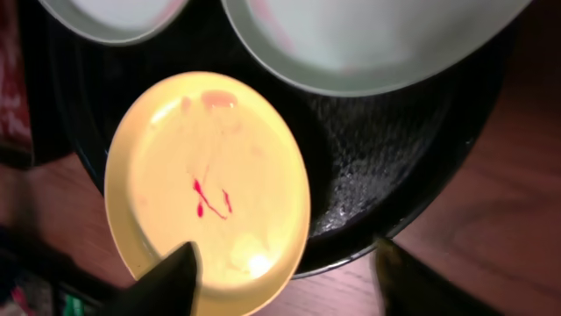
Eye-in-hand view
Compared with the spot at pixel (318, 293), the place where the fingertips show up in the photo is higher.
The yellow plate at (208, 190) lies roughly 0.142 metres from the fingertips.
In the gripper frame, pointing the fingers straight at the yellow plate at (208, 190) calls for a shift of 0.056 metres to the left and 0.047 metres down.
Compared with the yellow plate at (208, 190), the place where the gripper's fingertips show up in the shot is lower.
